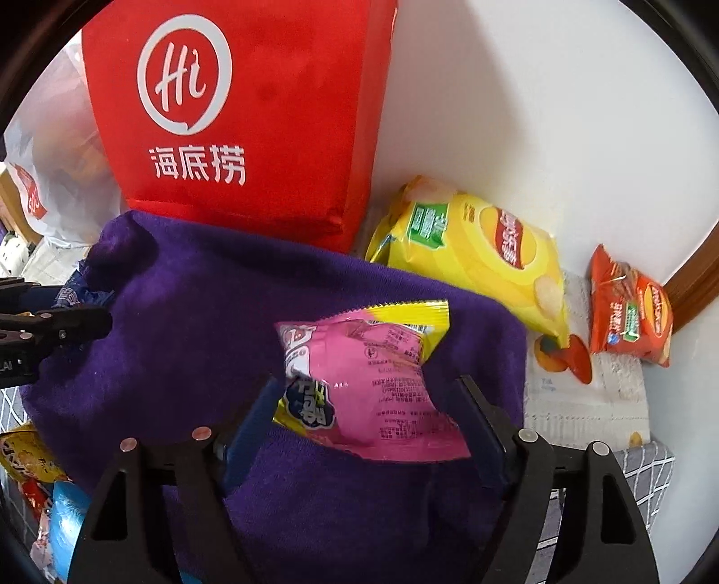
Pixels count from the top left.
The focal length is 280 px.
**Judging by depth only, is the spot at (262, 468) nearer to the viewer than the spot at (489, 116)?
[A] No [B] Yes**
[B] Yes

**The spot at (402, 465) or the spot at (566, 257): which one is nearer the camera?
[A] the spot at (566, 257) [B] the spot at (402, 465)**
[B] the spot at (402, 465)

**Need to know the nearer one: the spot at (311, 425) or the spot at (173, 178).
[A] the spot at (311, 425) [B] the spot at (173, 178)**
[A] the spot at (311, 425)

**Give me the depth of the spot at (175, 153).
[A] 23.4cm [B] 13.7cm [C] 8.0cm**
[B] 13.7cm

